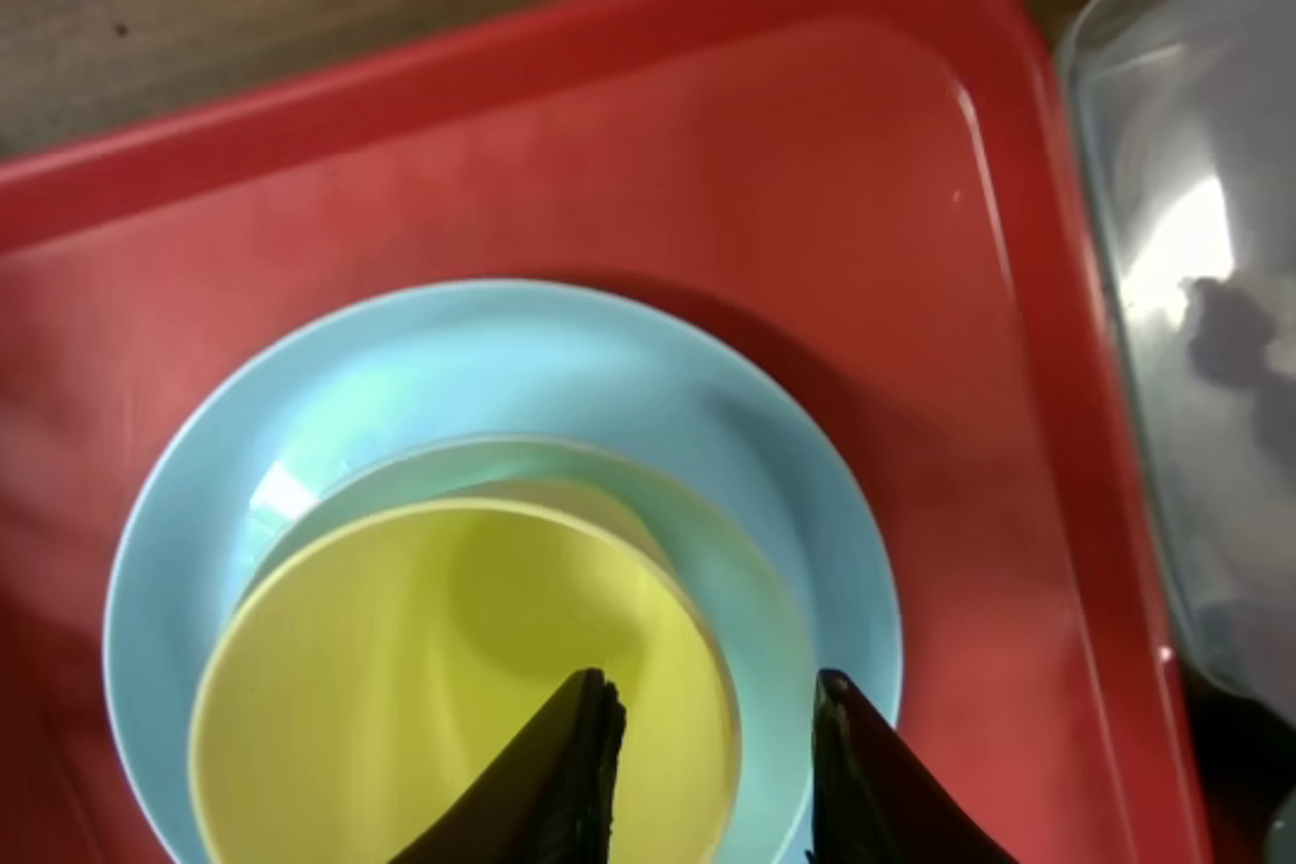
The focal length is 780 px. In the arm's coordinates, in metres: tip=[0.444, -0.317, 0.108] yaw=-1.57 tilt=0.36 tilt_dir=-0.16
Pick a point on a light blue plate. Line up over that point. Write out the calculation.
Light blue plate: pixel (212, 457)
Where the gripper would land: (690, 551)
Gap right in the picture ≈ -0.115 m
Gap up in the picture ≈ 0.017 m
Picture right, in the arm's axes = (cos(yaw), sin(yaw)) = (cos(-1.57), sin(-1.57)) = (0.001, -1.000)
Picture up, in the arm's axes = (-sin(yaw), cos(yaw)) = (1.000, 0.001)
Move = gap right × picture right + gap up × picture up = -0.115 × (0.001, -1.000) + 0.017 × (1.000, 0.001) = (0.017, 0.115) m
Target = tip + move = (0.444, -0.317) + (0.017, 0.115) = (0.461, -0.202) m
Length of the move = √(0.017² + 0.115²) = 0.116 m
Lined up before the move (within 0.02 m)? 0.116 ≥ 0.02, so no
